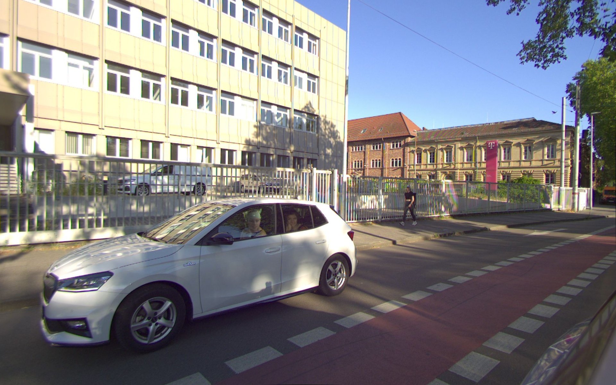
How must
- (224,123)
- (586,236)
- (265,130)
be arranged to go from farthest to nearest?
(265,130), (224,123), (586,236)

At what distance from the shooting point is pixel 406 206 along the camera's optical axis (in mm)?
13170

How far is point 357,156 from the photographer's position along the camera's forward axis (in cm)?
6951

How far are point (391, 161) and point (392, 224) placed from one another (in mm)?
53622

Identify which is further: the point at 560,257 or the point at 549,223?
the point at 549,223

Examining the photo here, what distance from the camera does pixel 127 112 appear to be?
24.2m

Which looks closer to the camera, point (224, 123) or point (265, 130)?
point (224, 123)

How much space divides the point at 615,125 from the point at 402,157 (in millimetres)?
30024

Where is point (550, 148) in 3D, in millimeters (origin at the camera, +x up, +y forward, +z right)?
(5632, 46212, 35793)

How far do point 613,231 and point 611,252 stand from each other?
6.65 meters

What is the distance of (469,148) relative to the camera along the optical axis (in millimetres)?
58013

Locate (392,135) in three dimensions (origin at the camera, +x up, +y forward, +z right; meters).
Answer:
(10.24, 63.77, 17.72)

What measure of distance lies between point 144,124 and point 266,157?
16.4m

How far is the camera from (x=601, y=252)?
7.98 m

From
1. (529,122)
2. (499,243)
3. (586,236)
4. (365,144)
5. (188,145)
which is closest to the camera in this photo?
(499,243)

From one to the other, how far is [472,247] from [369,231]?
10.4 feet

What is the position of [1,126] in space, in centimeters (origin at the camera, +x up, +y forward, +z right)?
(366, 1950, -1849)

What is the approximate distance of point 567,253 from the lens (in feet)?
25.6

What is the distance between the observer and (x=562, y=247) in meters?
8.71

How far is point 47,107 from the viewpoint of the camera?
20.7m

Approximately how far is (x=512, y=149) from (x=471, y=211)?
1542 inches

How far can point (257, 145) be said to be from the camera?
107 feet

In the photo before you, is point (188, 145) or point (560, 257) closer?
point (560, 257)
